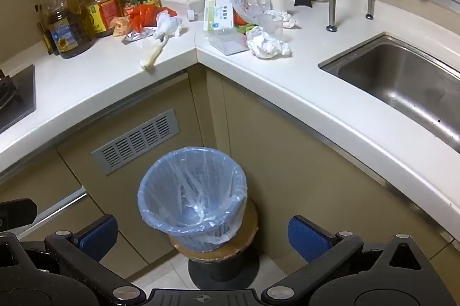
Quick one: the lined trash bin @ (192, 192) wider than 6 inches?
yes

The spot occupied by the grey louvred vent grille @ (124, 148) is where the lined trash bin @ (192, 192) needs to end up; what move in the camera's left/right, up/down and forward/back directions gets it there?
6.4 inches left, then 4.9 inches up, then 4.8 inches back

